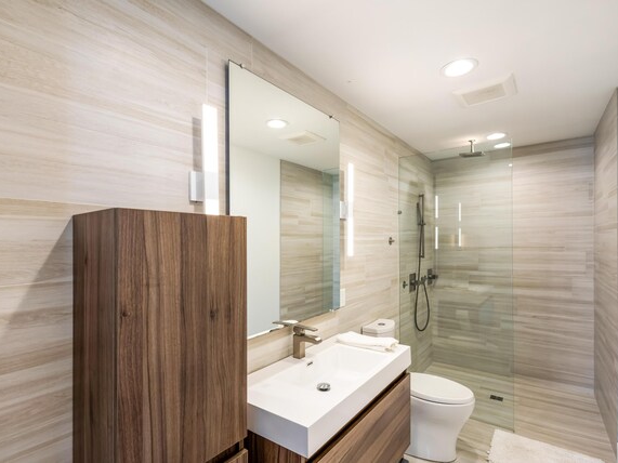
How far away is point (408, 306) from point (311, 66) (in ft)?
7.61

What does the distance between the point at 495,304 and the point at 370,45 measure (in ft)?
7.95

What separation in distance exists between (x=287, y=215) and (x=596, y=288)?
10.2ft

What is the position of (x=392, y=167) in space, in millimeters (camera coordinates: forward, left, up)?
(3068, -766, 592)

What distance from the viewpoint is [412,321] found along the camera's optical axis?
10.6 ft

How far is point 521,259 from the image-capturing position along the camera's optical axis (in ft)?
11.8

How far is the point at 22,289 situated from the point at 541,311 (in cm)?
421

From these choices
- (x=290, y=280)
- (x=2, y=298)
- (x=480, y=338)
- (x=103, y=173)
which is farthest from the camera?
(x=480, y=338)

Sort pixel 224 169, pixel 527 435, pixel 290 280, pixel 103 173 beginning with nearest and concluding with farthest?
pixel 103 173 < pixel 224 169 < pixel 290 280 < pixel 527 435

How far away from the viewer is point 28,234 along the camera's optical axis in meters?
0.92

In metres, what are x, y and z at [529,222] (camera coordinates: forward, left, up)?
(3.57, -2.35, 0.10)

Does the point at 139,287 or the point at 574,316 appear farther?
the point at 574,316

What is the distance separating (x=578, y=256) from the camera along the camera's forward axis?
333 centimetres

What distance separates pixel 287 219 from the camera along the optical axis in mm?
1841

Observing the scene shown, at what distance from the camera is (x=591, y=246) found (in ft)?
10.7

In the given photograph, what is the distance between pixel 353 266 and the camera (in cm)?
240

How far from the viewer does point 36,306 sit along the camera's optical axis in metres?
0.94

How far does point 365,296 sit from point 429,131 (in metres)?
1.62

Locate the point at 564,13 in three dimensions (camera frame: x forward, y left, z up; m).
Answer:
(1.47, -1.12, 0.95)

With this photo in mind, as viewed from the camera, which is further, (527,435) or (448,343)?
(448,343)

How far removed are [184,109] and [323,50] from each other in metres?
0.84

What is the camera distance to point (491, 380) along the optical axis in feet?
9.55

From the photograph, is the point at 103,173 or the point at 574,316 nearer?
the point at 103,173
